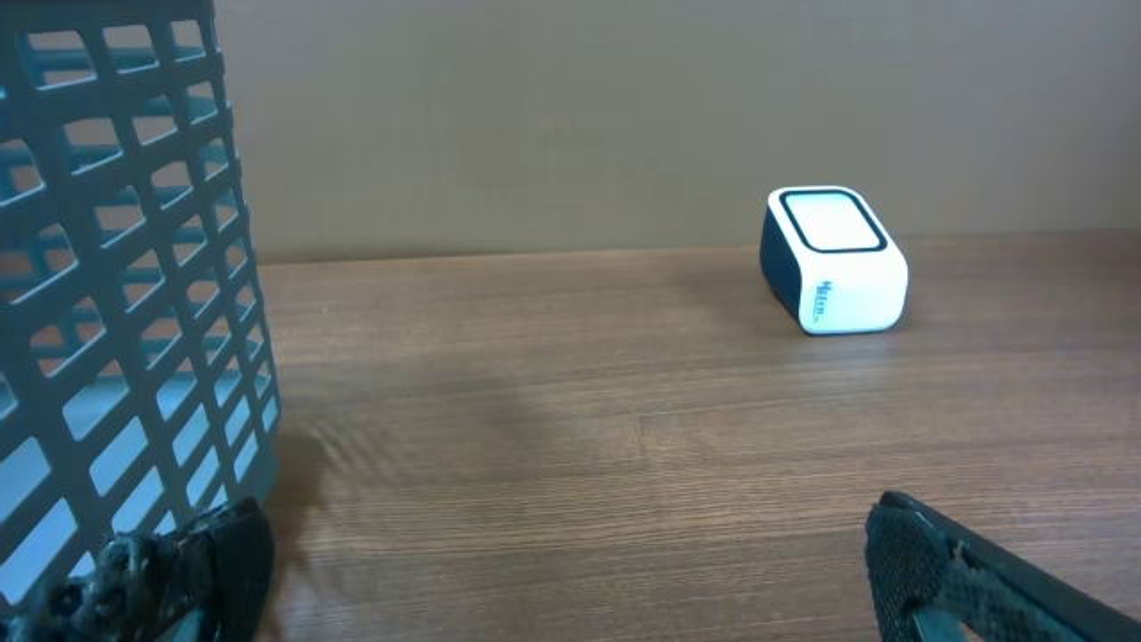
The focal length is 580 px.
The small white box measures 0.121 m across.
